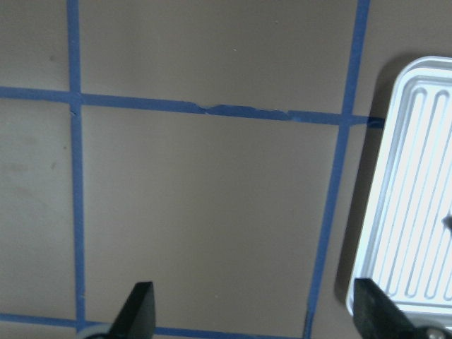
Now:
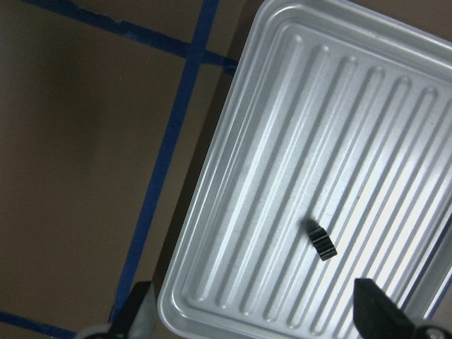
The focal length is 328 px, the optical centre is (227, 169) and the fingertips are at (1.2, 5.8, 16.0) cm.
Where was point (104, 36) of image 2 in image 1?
[276, 124]
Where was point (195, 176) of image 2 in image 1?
[360, 208]
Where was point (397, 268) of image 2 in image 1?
out of view
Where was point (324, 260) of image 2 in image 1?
out of view
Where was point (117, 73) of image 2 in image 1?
[289, 147]
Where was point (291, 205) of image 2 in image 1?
[434, 210]
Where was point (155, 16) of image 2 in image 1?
[311, 101]
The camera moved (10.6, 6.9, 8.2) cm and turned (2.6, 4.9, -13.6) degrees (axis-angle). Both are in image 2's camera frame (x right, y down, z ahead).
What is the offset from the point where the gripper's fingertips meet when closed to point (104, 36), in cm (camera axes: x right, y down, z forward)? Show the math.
Same point in image 1: (276, 124)
Lens distortion: small
With the camera's turn undone = (276, 124) rotated by (-2.6, -4.9, 13.6) degrees = (255, 149)
Parallax in x = 255 - 104 = 151 px
Pixels from centre = 255 - 227 = 28 px
Depth = (focal length * move right - pixels from centre * move ahead) / parallax = (328 * 10.6 - 28 * 8.2) / 151 = (3476.8 - 229.6) / 151 = 3247.2 / 151 = 21.5 cm
Right of the camera = (x - centre x) * depth / focal length = (104 - 227) * 21.5 / 328 = -8.1 cm
Down from the camera = (y - centre y) * depth / focal length = (36 - 169) * 21.5 / 328 = -8.7 cm
From the fingertips = (right, down, depth) - fingertips = (-8.1, -8.7, 21.5) - (1.2, 5.8, 16.0) = (-9.3, -14.5, 5.5) cm
Between the fingers? no
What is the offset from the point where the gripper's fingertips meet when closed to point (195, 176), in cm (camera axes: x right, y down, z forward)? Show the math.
Same point in image 1: (360, 208)
Lens distortion: small
With the camera's turn undone = (360, 208) rotated by (-2.6, -4.9, 13.6) degrees = (315, 248)
Parallax in x = 315 - 195 = 120 px
Pixels from centre = 315 - 227 = 88 px
Depth = (focal length * move right - pixels from centre * move ahead) / parallax = (328 * 10.6 - 88 * 8.2) / 120 = (3476.8 - 721.6) / 120 = 2755.2 / 120 = 23.0 cm
Right of the camera = (x - centre x) * depth / focal length = (195 - 227) * 23.0 / 328 = -2.2 cm
Down from the camera = (y - centre y) * depth / focal length = (176 - 169) * 23.0 / 328 = 0.5 cm
From the fingertips = (right, down, depth) - fingertips = (-2.2, 0.5, 23.0) - (1.2, 5.8, 16.0) = (-3.4, -5.3, 7.0) cm
Between the fingers? no
